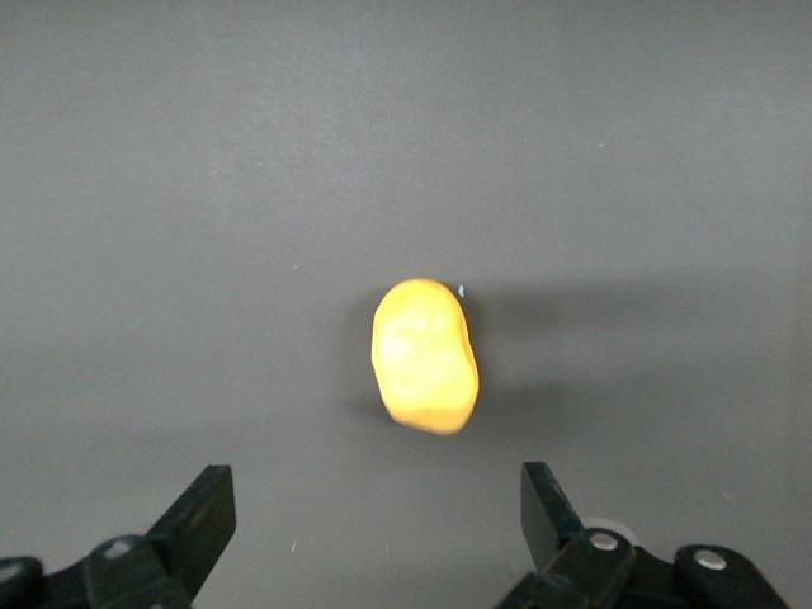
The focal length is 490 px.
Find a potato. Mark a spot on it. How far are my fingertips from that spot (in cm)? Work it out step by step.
Where the fingertips would meet: at (379, 495), depth ≈ 16.4 cm
Potato: at (425, 355), depth ≈ 27.3 cm
Forward = object depth − fingertip depth = 27.3 − 16.4 = 10.9 cm
Right of the fingertips ≈ 1.9 cm
Down from the fingertips ≈ -3.7 cm
Total distance = √(forward² + right² + down²) = √(10.9² + 1.9² + (-3.7)²) = 11.7 cm
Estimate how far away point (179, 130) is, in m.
0.298
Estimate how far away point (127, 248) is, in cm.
31.3
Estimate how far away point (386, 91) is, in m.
0.293
